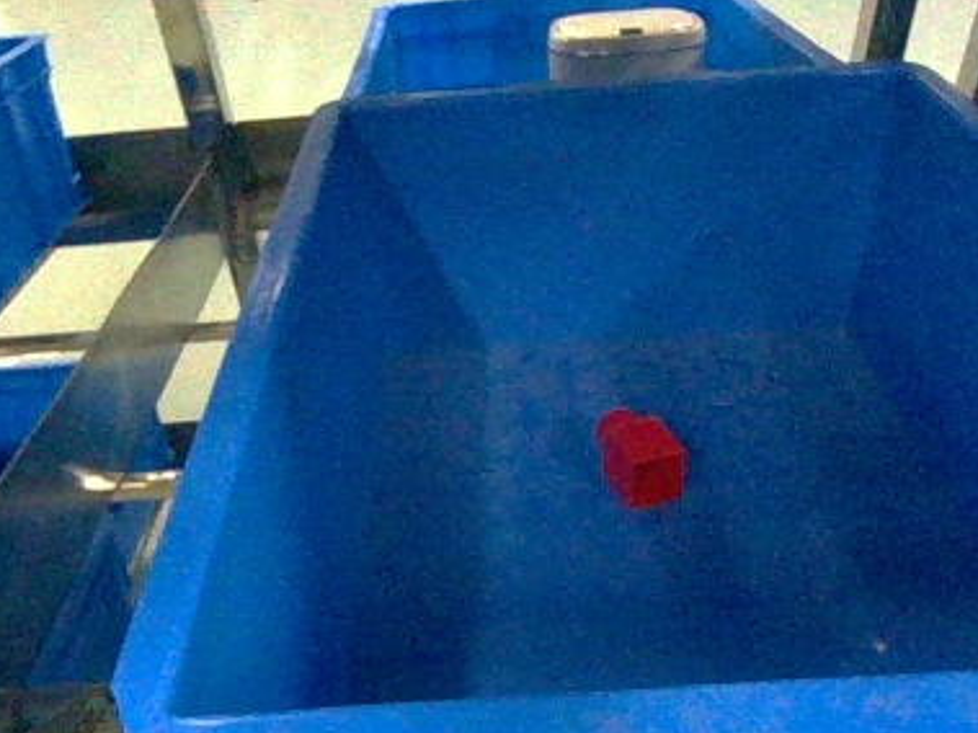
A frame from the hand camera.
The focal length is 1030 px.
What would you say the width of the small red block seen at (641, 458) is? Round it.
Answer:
2 inches
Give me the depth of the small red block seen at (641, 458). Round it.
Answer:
22 inches
